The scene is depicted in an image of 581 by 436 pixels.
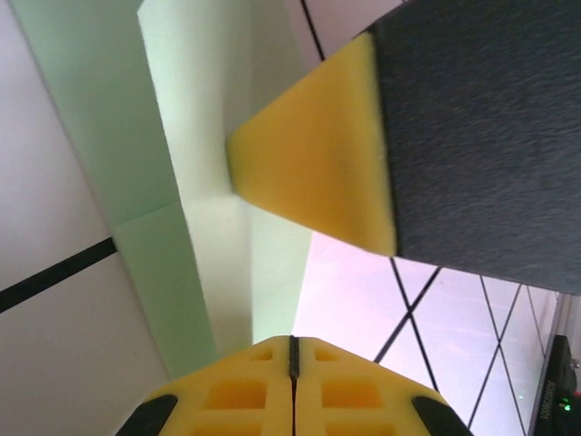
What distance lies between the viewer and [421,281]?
0.670ft

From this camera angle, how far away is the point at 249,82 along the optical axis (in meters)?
0.13

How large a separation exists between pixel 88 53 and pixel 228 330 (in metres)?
0.09

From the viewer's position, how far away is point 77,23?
0.299ft

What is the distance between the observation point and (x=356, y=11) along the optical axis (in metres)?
0.18

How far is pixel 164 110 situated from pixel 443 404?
0.322 feet

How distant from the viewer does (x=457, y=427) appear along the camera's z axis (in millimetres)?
56

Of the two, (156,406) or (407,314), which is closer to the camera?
(156,406)

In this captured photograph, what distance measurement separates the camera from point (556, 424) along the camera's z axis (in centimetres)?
32.9

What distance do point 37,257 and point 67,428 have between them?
0.04 m

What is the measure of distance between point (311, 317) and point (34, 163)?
0.10m

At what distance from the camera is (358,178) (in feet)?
0.20

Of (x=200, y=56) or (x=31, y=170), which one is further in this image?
(x=200, y=56)

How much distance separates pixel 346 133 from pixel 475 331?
24.1 cm

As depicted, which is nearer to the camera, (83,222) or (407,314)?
(83,222)

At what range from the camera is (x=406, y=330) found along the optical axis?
187 millimetres

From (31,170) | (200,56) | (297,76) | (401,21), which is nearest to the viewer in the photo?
(401,21)

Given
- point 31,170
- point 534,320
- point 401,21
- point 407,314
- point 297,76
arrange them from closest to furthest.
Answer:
point 401,21 → point 31,170 → point 297,76 → point 407,314 → point 534,320

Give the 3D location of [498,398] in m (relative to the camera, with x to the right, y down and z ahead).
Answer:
(0.154, 0.133, 0.270)

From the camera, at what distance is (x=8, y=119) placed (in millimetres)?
79

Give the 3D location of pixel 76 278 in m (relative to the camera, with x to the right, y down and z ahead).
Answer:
(-0.050, 0.014, 0.086)

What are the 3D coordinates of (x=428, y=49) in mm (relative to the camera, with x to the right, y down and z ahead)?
(20, -24, 53)
